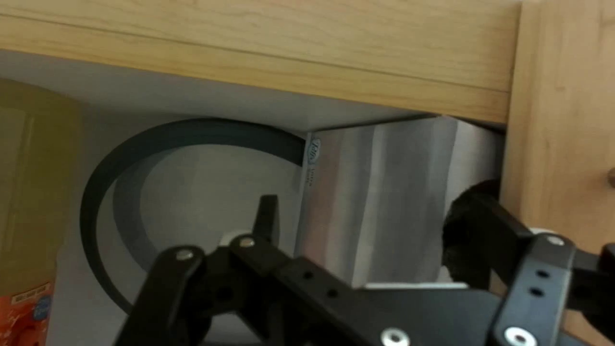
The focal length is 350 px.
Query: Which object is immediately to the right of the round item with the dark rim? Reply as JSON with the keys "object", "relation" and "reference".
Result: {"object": "striped box-like item", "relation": "next to", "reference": "round dark-rimmed item"}
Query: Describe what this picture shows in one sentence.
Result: A black robotic gripper hovers over a pale surface bordered by light wood, where a round dark-rimmed item, a striped grey box-like item and a yellowish item with an orange patch can be seen.
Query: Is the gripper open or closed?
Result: The gripper is open.
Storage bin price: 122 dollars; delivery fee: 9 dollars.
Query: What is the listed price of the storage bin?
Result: 122 dollars
Query: what's the gap in depth from the box at (384, 183) to the dark-rimmed round plate at (202, 132)
I need it in metres. No need to be exact. Just the number.
Result: 0.07
